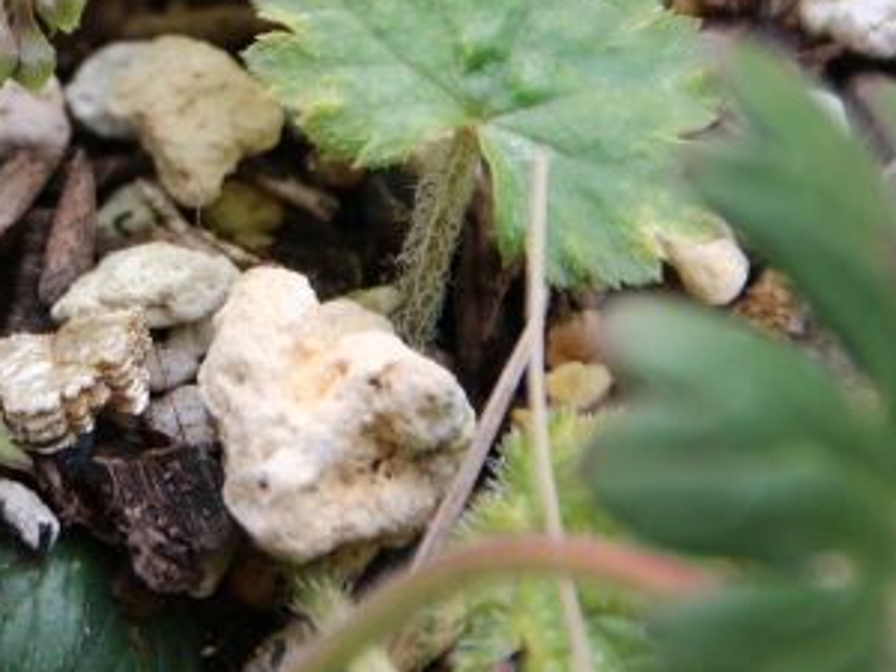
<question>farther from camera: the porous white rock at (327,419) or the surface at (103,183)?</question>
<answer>The surface at (103,183)</answer>
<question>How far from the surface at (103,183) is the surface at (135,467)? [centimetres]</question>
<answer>3 centimetres</answer>
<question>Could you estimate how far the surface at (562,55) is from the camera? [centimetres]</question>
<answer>19 centimetres</answer>
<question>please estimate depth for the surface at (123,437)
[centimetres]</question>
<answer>19 centimetres</answer>
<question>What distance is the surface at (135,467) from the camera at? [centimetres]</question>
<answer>19 centimetres</answer>
